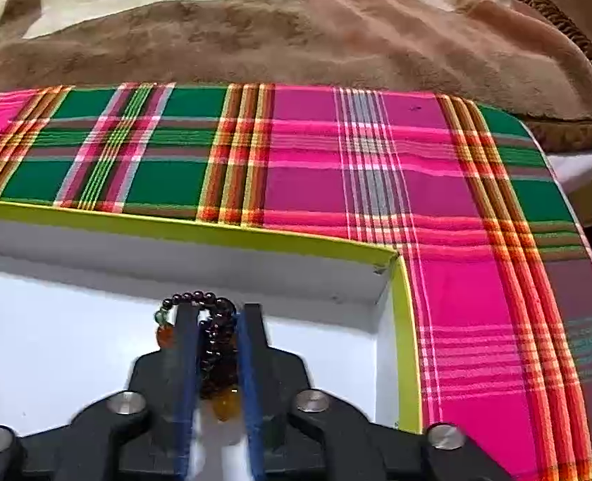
**How far back from the lens is pixel [318, 154]? Report lengths in millimetres. Answer in a sentence.**
From the lens, pixel [318, 154] is about 232 millimeters away.

**How far back from the lens is pixel [15, 298]? Report lengths in millimetres. Answer in a sentence.**
From the lens, pixel [15, 298] is about 155 millimeters away.

**How far back from the lens is pixel [452, 11]? Report lengths in millimetres. Answer in a sentence.**
From the lens, pixel [452, 11] is about 579 millimeters away.

